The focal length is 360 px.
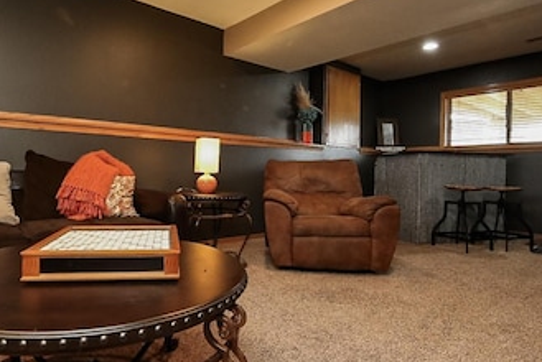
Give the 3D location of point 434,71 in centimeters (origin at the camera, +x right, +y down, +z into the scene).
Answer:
(220, -158, 573)

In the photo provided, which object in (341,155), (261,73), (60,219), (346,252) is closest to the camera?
(60,219)

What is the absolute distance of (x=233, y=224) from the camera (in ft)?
12.5

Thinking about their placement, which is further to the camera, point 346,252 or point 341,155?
point 341,155

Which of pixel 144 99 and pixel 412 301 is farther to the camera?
pixel 144 99

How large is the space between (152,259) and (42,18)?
8.12 feet

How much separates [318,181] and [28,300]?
9.55 ft

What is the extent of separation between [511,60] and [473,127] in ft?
2.95

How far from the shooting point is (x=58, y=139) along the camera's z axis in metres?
2.52

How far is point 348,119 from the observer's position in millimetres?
5159

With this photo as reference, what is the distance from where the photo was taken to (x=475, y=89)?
17.8 feet

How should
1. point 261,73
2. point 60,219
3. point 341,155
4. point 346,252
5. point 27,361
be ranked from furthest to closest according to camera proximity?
point 341,155 → point 261,73 → point 346,252 → point 60,219 → point 27,361

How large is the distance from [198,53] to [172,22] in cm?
38

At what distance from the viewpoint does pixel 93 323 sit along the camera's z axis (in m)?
0.67

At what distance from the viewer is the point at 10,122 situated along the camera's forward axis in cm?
226

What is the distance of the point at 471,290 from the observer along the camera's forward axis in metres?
2.65

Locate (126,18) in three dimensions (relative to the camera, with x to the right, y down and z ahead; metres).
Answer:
(-1.28, -1.40, 2.89)

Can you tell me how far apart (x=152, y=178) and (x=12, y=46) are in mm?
1492

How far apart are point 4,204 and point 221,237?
216 centimetres

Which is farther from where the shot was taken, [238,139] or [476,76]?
[476,76]

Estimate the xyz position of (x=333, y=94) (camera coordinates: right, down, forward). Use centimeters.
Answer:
(70, -111, 486)

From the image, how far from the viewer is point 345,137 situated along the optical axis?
511 cm

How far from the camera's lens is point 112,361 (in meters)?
1.33
